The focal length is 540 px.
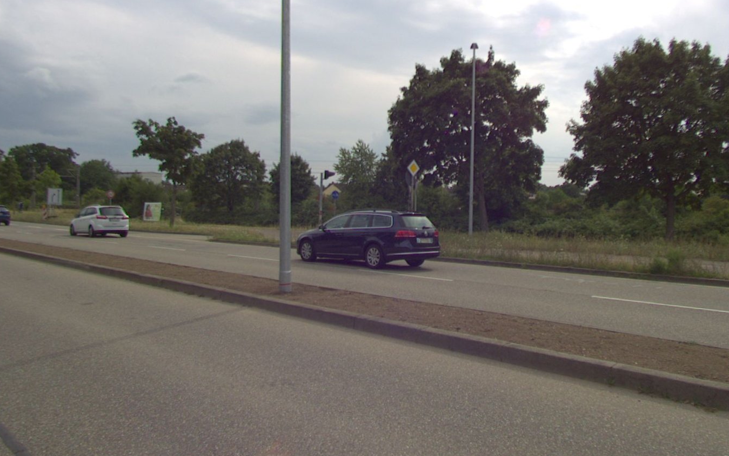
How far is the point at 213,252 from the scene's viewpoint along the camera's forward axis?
57.3 ft

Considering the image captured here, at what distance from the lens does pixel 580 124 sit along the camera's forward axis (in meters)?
34.1

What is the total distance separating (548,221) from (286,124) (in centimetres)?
6383

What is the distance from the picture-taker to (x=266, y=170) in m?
78.4

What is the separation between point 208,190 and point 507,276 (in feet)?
217

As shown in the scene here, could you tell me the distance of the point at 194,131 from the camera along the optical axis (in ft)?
138

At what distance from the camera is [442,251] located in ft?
40.8

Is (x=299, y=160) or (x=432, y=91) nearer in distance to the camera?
(x=432, y=91)

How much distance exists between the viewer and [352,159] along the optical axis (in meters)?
74.3

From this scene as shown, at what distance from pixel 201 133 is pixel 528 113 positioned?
25.0 m

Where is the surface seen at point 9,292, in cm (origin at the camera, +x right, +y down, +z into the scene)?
(-548, 96, 883)

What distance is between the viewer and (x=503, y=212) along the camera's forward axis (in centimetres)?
6807

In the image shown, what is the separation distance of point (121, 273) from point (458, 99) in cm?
2339

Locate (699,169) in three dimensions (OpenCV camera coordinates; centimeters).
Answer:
(1801, -305, 2772)

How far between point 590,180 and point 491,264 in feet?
67.1

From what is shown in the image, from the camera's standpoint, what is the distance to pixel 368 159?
7335 cm

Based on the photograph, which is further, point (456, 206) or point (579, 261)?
point (456, 206)

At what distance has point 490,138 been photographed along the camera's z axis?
32.4 metres

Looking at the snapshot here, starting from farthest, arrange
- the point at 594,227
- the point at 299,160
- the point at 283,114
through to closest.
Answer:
the point at 299,160
the point at 594,227
the point at 283,114

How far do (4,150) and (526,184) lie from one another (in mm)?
72178

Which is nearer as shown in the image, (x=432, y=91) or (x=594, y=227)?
(x=432, y=91)

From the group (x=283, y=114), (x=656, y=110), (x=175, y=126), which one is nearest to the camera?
(x=283, y=114)

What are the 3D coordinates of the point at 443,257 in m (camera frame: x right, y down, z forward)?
(1.87, 0.66, 12.55)
